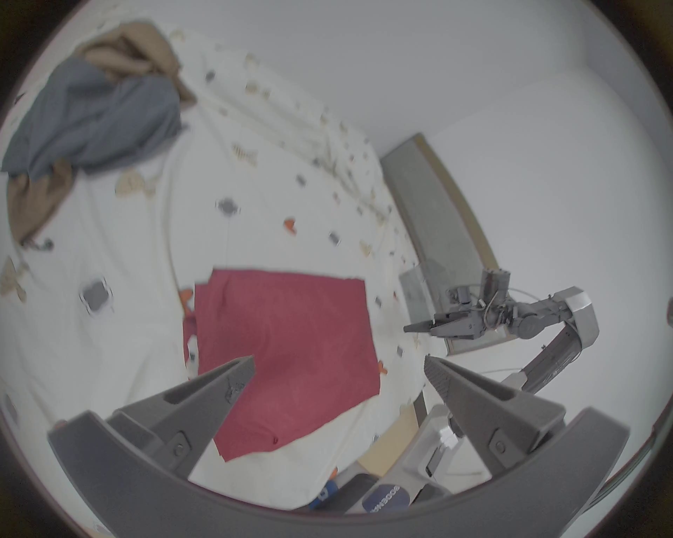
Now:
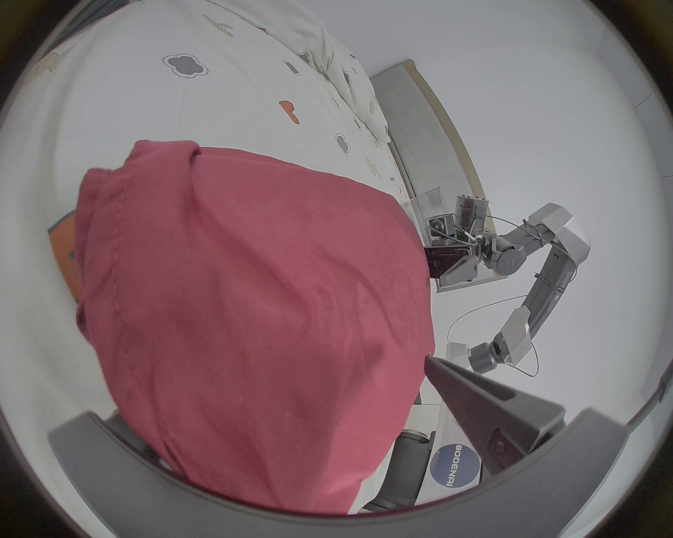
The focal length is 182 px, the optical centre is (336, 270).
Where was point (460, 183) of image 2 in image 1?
[467, 250]
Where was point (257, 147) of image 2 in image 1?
[266, 259]
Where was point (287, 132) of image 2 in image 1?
[287, 244]
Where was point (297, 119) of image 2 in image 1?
[295, 232]
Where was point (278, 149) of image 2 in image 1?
[278, 257]
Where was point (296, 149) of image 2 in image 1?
[291, 254]
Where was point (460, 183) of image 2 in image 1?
[467, 251]
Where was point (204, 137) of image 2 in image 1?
[240, 258]
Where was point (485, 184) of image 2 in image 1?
[494, 244]
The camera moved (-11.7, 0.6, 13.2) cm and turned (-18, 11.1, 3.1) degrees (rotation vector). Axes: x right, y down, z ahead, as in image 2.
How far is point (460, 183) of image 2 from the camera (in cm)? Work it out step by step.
Match in image 1: (467, 251)
Lens distortion: too large to triangulate
Estimated depth ~ 79.4 cm
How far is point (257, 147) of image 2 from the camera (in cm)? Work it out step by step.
Match in image 1: (266, 259)
Lens distortion: too large to triangulate
Estimated depth ~ 13.6 cm
